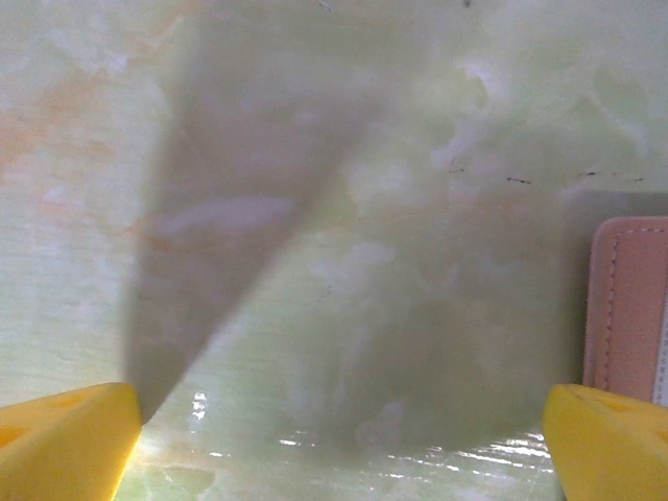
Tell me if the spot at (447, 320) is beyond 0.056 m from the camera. yes
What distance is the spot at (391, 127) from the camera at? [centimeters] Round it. around 9 cm
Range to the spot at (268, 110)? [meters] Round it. around 0.09 m
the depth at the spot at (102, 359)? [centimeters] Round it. around 9 cm
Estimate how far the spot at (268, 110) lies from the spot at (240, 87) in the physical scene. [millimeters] around 8 mm
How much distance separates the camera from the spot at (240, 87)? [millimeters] around 88 mm
